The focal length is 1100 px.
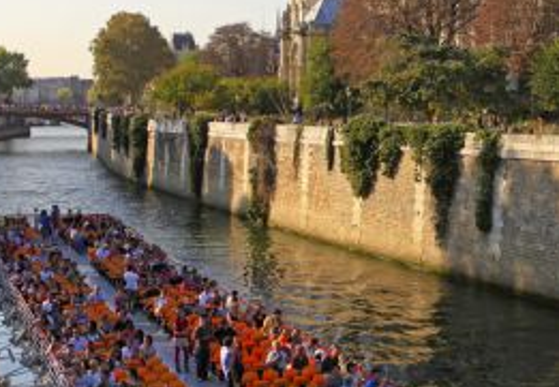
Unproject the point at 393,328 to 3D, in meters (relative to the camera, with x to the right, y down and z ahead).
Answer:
(2.91, 3.44, 28.35)

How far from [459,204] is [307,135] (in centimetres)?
1400

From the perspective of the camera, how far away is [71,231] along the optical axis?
125 feet

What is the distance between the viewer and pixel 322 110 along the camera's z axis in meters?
67.5

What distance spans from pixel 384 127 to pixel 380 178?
192 centimetres

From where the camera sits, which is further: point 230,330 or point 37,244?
point 37,244

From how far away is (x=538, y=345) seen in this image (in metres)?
26.0

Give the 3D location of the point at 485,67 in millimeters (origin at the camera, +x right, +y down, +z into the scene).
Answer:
(8212, -5037, 43292)

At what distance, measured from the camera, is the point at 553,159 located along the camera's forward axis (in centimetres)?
3088

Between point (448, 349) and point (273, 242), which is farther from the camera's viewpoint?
point (273, 242)

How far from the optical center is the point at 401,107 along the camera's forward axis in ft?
151

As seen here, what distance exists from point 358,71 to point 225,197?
9.65 meters

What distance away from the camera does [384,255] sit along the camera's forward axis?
39.8m

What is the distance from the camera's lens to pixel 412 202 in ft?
125

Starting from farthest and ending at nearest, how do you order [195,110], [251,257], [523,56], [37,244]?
1. [195,110]
2. [523,56]
3. [251,257]
4. [37,244]

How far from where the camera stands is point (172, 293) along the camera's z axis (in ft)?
84.7

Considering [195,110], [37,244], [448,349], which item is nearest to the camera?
[448,349]

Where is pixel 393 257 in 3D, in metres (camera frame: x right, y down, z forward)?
(4.03, 2.28, 39.16)

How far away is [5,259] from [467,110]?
20.0 m

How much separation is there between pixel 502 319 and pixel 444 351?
3871 mm

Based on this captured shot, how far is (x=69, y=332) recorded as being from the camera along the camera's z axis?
2124 cm

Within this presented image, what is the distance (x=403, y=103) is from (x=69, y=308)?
23.6 metres

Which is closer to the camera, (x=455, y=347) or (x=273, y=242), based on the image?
(x=455, y=347)
